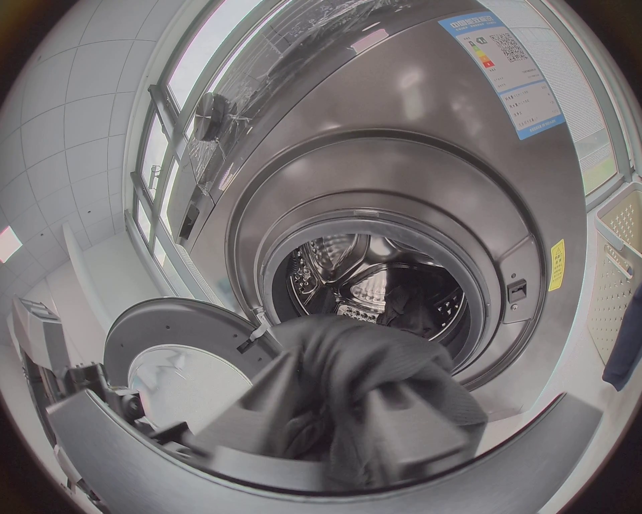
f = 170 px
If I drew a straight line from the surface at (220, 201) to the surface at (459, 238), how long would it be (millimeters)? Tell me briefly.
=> The surface at (220, 201) and the surface at (459, 238) are 274 millimeters apart.
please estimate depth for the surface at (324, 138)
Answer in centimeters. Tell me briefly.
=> Relative to the camera, the surface at (324, 138) sits at a depth of 12.9 centimeters.
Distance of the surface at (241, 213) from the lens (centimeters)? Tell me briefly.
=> Looking through the camera, the surface at (241, 213) is about 20.9 centimeters away.
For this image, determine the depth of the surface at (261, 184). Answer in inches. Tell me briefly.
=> The distance between the lens and the surface at (261, 184) is 7.0 inches.
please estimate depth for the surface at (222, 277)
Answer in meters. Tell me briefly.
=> The distance from the camera to the surface at (222, 277) is 0.305 meters.
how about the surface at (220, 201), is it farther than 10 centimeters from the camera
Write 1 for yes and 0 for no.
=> 1
